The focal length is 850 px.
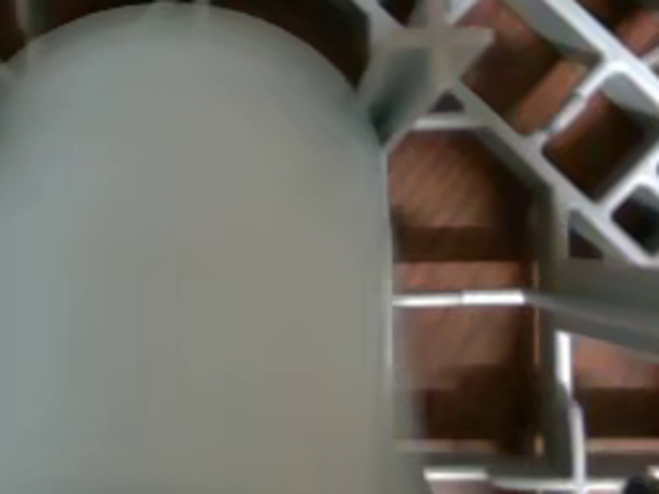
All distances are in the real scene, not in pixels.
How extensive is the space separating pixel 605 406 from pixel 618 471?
2.0cm

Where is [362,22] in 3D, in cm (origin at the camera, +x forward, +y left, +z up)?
(18.9, -0.6, 4.9)

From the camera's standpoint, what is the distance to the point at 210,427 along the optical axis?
0.09m

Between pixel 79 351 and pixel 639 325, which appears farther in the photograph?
pixel 639 325

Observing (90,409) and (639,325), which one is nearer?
(90,409)

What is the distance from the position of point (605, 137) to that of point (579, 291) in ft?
0.17

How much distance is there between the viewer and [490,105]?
197 millimetres

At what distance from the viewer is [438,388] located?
0.20 m

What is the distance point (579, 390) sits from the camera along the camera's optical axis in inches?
7.92

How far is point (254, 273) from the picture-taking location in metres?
0.09

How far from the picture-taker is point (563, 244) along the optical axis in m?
0.18

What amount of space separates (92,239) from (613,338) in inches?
3.69

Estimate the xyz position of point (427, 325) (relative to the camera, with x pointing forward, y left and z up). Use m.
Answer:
(0.196, -0.021, -0.018)

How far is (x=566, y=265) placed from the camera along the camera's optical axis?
17.3 centimetres

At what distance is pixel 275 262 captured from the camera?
0.09 meters

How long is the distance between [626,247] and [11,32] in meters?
0.14

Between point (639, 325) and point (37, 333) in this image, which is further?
point (639, 325)

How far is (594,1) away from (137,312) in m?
0.15

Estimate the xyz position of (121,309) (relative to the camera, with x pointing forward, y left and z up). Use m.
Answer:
(0.090, 0.023, -0.007)

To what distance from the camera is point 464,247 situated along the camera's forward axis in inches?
7.82
